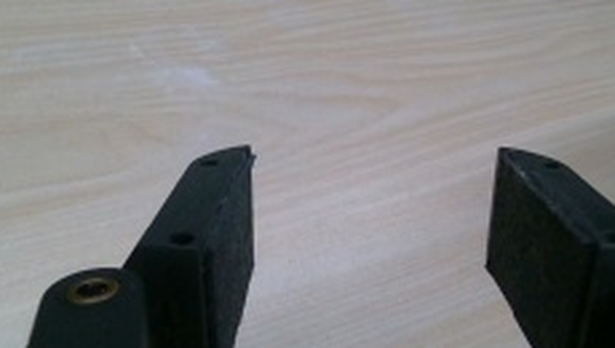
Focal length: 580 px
the spot at pixel (378, 327) z distance from camera	19.6 centimetres
the spot at pixel (434, 121) farther than the spot at pixel (439, 261) by	5.1 centimetres
the spot at pixel (509, 68) depth estimate	31.0 centimetres
the spot at pixel (528, 186) distance from the spot at pixel (439, 261)	12.9 centimetres
distance from camera to the spot at pixel (528, 186)	9.5 centimetres
line length the spot at pixel (434, 121) to the spot at pixel (378, 327)	11.2 centimetres
